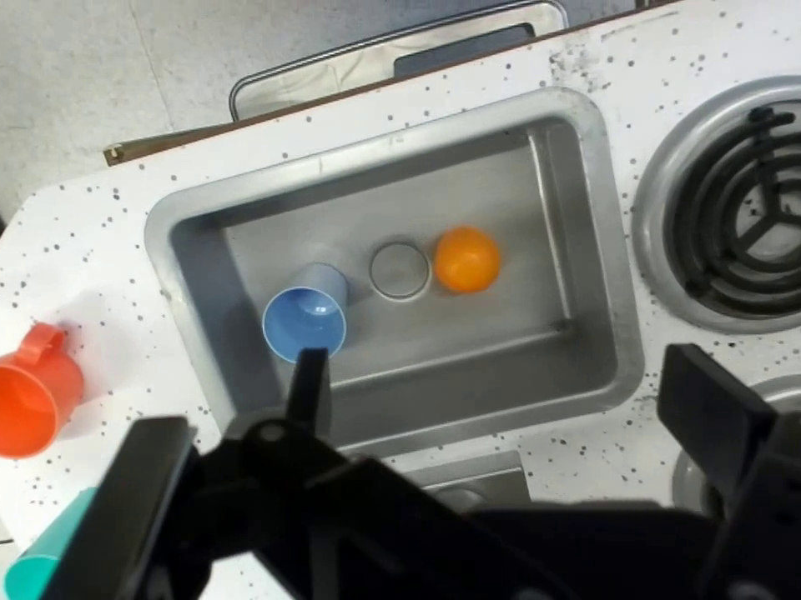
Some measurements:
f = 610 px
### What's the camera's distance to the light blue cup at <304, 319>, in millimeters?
366mm

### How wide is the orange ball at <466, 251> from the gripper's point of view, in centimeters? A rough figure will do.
4cm

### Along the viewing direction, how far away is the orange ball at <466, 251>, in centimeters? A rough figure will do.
36cm

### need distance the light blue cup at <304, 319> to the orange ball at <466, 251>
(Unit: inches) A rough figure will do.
4in

